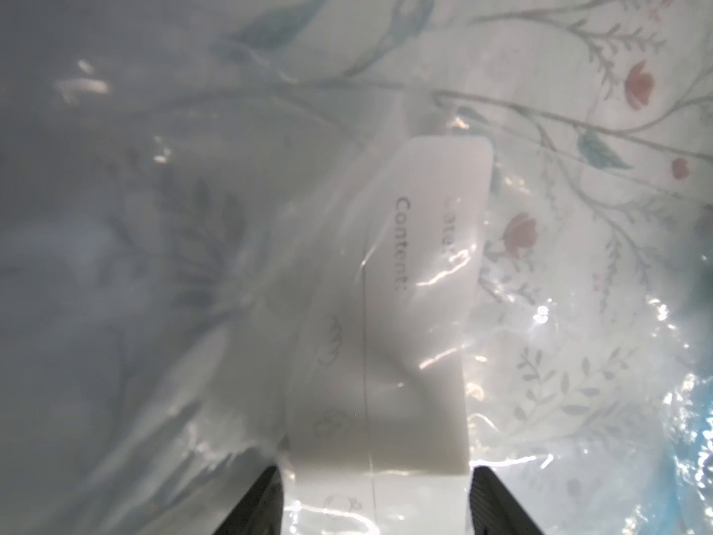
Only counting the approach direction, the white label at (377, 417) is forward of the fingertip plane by 0.9 cm.
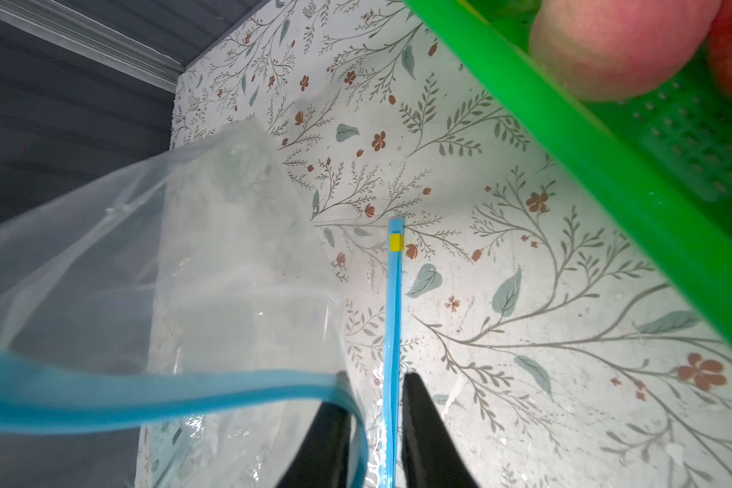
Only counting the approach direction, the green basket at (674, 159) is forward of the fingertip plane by 8.8 cm.
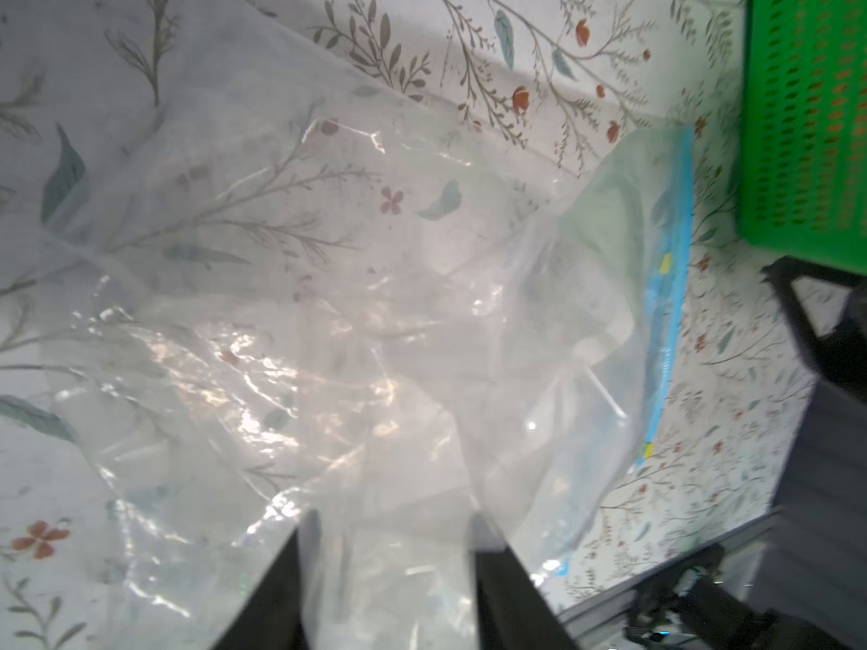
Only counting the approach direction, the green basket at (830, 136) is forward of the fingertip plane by 20.3 cm.
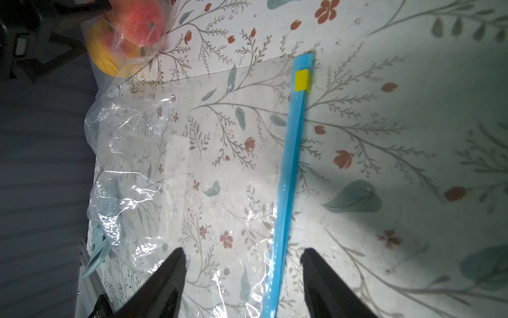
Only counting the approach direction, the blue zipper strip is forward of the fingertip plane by 8.6 cm.
